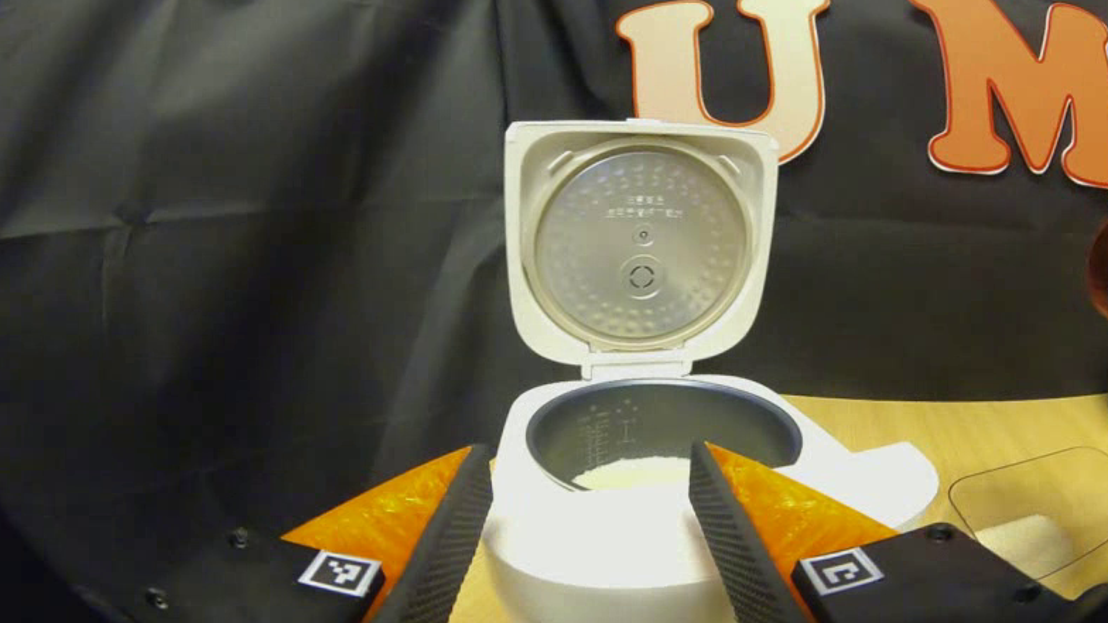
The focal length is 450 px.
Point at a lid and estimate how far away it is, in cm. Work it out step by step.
Location: (639, 197)
Edge pixels: (506, 248), (768, 248)
Size in pixels = 768 - 506 = 262 px
Real size ≈ 23.9 cm
Distance from the camera = focal length × real size / size in pixels = 450 × 23.9 / 262 = 41.0 cm
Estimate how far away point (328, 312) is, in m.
0.60
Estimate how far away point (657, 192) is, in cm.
38.1
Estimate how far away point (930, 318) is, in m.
0.49
